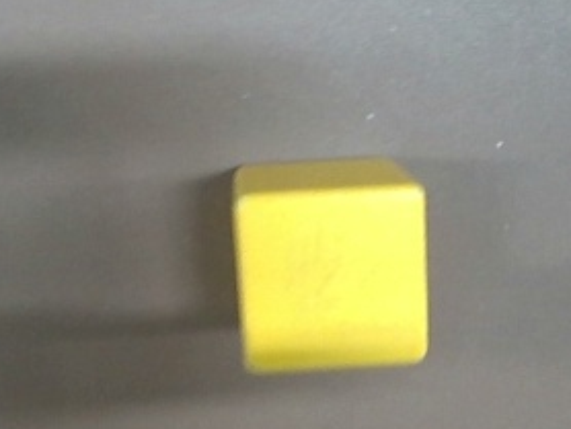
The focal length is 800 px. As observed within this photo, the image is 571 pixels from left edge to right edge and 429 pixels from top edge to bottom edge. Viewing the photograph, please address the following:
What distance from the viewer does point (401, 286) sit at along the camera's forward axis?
0.708 ft

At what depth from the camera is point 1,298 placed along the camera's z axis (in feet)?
0.857

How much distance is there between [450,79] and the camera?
10.00 inches

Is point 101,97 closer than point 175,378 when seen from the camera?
Yes

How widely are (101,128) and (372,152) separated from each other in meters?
0.087

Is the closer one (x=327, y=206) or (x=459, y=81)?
(x=327, y=206)

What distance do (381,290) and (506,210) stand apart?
70 mm

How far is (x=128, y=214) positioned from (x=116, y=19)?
6.3cm

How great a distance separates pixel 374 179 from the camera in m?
0.224

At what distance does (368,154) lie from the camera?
25.8cm

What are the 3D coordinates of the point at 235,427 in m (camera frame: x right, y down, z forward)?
(-0.018, 0.073, 0.274)

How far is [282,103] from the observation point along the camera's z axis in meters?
0.253

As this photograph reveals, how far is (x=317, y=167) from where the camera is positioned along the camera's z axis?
24.5 cm

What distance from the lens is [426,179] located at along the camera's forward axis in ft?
0.854

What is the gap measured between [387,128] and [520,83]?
4.4cm

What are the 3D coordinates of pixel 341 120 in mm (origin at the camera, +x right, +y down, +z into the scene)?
(18, -30, 255)

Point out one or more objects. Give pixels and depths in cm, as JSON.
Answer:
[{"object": "block", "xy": [329, 263], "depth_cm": 21.4}]
